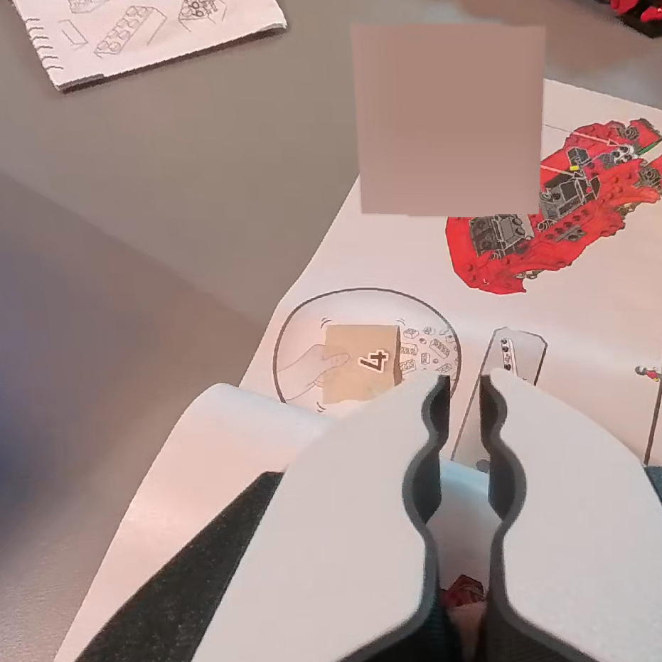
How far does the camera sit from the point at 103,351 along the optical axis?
196 millimetres

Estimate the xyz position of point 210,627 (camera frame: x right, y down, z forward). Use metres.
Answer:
(-0.014, 0.037, 0.071)

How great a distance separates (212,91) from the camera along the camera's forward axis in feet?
0.849

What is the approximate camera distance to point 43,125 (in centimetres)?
25.6

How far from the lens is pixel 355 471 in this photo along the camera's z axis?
9.5cm

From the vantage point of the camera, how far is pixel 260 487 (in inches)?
3.73

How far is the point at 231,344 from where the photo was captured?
0.192 meters

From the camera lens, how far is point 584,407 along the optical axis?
158mm

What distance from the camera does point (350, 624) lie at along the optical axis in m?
0.067

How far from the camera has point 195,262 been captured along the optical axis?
0.693ft
